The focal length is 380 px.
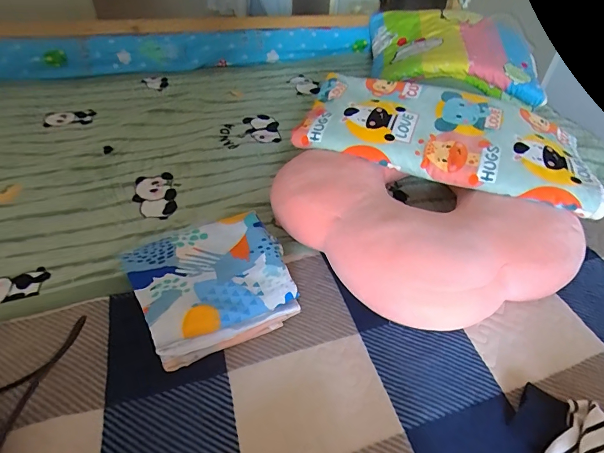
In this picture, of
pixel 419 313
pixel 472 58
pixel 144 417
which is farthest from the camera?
pixel 472 58

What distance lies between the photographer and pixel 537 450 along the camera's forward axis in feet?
1.41

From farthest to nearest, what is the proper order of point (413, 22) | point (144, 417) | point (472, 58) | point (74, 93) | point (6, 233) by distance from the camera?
point (413, 22), point (74, 93), point (472, 58), point (6, 233), point (144, 417)

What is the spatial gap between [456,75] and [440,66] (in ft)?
0.16

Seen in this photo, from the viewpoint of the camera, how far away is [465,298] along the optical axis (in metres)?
0.51

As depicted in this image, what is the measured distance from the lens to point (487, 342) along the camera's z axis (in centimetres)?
53.4

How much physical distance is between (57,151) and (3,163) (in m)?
0.10

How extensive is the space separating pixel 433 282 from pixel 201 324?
0.30 metres

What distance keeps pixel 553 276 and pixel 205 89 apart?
38.35 inches

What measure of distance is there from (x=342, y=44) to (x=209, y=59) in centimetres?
43.4

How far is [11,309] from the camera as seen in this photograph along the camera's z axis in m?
0.54

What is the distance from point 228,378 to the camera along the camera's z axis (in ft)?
1.60

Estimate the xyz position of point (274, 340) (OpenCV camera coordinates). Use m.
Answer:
(-0.038, 0.157, 0.531)

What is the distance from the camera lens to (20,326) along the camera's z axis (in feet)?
1.74

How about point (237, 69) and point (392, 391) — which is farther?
point (237, 69)

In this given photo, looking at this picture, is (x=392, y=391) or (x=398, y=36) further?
(x=398, y=36)

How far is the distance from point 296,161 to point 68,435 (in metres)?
0.51

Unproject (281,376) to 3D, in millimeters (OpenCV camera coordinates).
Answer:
(-25, 190, 491)

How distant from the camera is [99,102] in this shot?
1.04 meters

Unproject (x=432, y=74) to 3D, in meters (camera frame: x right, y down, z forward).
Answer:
(0.321, -0.376, 0.927)

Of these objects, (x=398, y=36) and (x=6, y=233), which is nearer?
(x=6, y=233)

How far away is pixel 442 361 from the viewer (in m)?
0.52

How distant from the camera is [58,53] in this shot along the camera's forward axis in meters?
1.01
